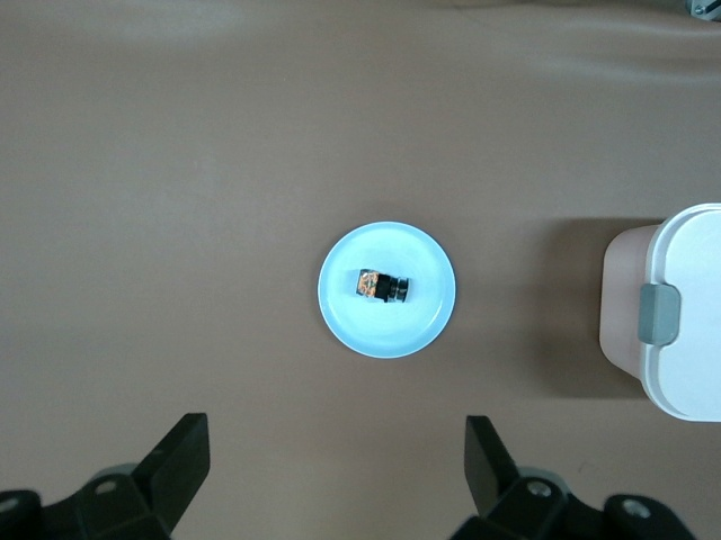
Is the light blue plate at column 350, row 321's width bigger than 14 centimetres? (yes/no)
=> Yes.
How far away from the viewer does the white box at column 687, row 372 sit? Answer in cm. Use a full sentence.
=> The distance from the camera to the white box at column 687, row 372 is 46.4 centimetres.
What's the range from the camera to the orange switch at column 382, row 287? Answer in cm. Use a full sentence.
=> The camera sees the orange switch at column 382, row 287 at a depth of 57.8 centimetres.
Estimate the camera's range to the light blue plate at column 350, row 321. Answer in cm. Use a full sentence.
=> The range from the camera to the light blue plate at column 350, row 321 is 60.7 centimetres.
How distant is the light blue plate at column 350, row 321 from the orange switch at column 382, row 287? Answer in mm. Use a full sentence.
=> The 3D distance between the orange switch at column 382, row 287 and the light blue plate at column 350, row 321 comes to 70 millimetres.
